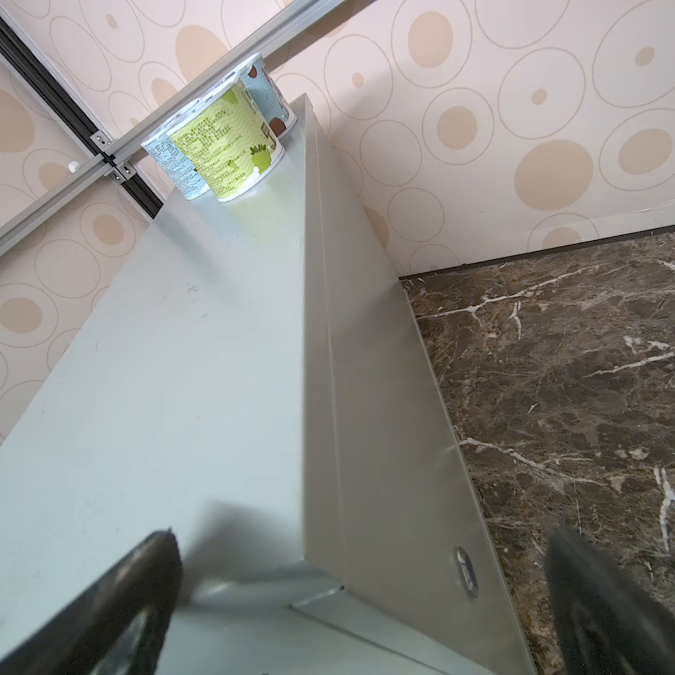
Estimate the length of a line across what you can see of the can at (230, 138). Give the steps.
Real span ≈ 6.7 cm
Edges: (195, 166), (261, 115)
Span in the image = sqrt((261 - 195)^2 + (166 - 115)^2) = 83 px
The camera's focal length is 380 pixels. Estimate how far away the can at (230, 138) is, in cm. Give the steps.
Distance = focal length * real span / span in the image = 380 * 6.7 / 83 = 30.7 cm
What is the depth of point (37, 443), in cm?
18.8
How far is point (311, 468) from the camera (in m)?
0.10
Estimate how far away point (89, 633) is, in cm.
6.6
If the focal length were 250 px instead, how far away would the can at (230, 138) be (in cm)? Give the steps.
Distance = focal length * real span / span in the image = 250 * 6.7 / 83 = 20.2 cm
